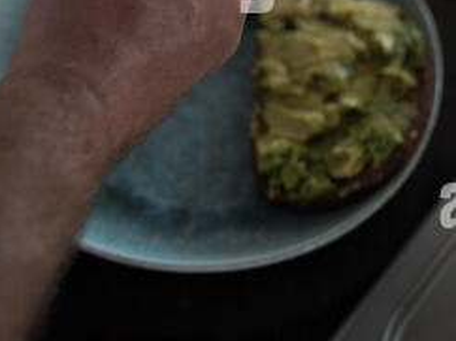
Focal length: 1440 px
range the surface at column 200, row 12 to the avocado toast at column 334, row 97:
12.7 cm
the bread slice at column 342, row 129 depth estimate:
68.2 cm
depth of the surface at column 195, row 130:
72.8 cm
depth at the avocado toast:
69.3 cm
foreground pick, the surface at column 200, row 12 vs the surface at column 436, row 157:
The surface at column 200, row 12
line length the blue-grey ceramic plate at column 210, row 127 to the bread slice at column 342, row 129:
7.8 cm
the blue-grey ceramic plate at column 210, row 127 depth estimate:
73.0 cm
